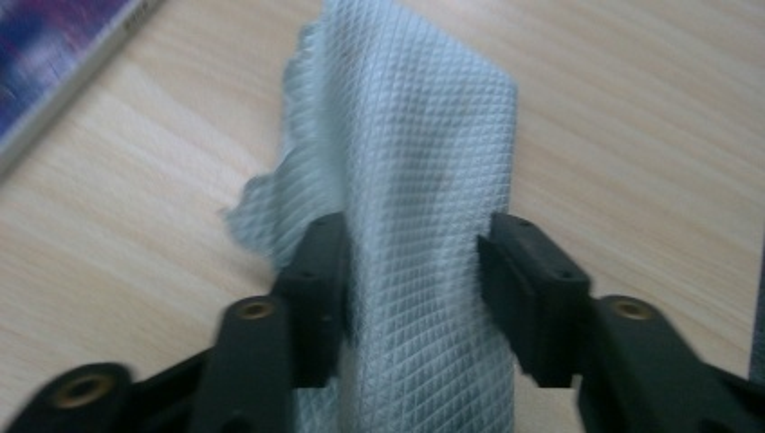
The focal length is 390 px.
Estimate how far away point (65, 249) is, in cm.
11.0
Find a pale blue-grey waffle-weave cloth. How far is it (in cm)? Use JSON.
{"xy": [406, 143], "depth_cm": 9.4}
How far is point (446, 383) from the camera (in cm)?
8.4
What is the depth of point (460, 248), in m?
0.096
